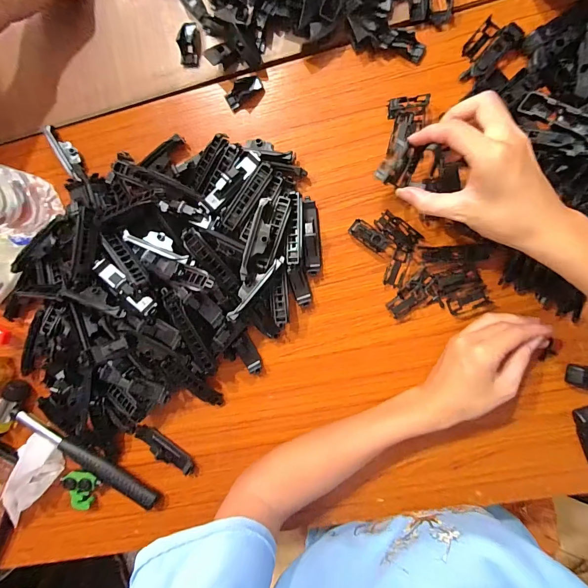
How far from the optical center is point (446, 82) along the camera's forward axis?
1.133ft

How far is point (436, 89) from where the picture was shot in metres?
0.35

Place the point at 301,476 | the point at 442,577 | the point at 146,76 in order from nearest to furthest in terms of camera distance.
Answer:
the point at 442,577, the point at 301,476, the point at 146,76

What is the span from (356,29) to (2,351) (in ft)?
1.75

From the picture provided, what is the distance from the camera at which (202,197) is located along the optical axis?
346mm

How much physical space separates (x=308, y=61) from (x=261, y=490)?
43.2cm

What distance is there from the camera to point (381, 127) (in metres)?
0.35

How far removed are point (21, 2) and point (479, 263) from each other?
52.2cm

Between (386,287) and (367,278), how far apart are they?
2.2 centimetres

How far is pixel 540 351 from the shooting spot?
344 mm

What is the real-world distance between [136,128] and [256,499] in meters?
0.41

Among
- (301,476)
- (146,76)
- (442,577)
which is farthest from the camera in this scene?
(146,76)

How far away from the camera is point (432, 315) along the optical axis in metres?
0.36

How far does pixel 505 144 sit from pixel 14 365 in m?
0.55

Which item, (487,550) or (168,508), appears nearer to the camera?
(487,550)

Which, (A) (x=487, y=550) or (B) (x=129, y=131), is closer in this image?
(A) (x=487, y=550)

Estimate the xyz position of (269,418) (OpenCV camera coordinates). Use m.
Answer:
(-0.028, 0.140, 0.386)

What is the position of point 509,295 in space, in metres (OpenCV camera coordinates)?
(0.216, 0.001, 0.343)

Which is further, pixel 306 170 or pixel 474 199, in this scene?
pixel 306 170

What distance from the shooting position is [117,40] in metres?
0.38

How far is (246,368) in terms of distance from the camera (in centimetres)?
37.9

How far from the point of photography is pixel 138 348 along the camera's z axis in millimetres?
346

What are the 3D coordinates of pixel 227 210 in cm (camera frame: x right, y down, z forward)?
(-6.7, -8.4, 34.4)
